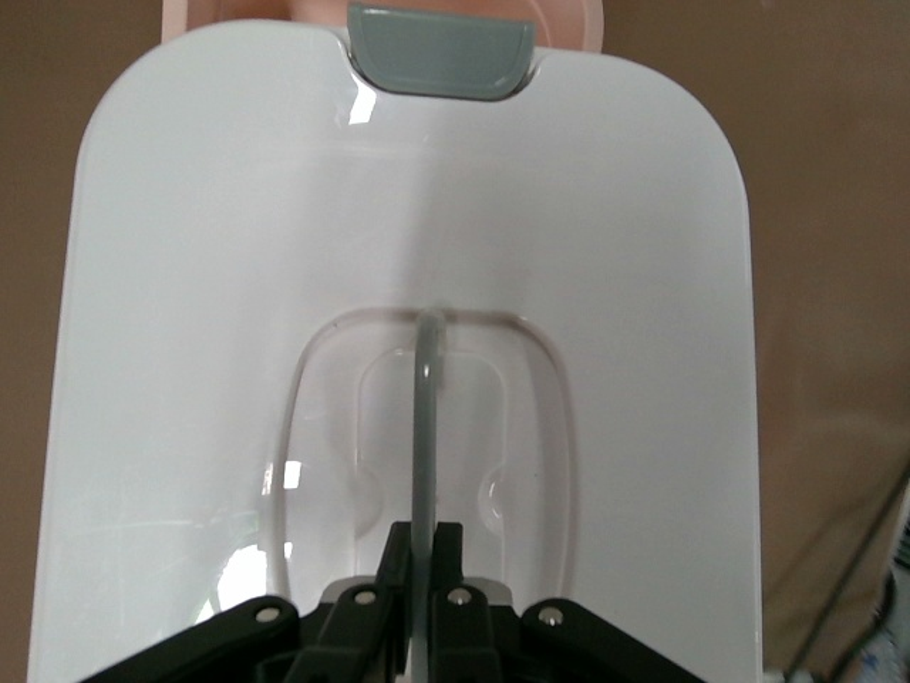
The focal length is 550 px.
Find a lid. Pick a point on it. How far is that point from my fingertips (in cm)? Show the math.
Where the fingertips would meet: pixel (424, 556), depth ≈ 16.4 cm
Lid: pixel (215, 285), depth ≈ 17.7 cm
Forward = object depth − fingertip depth = 17.7 − 16.4 = 1.3 cm
Right of the fingertips ≈ -6.8 cm
Down from the fingertips ≈ -8.2 cm
Distance = √(forward² + right² + down²) = √(1.3² + (-6.8)² + (-8.2)²) = 10.7 cm
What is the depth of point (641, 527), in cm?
18.7
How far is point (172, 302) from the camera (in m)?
0.171
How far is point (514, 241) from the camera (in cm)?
19.2
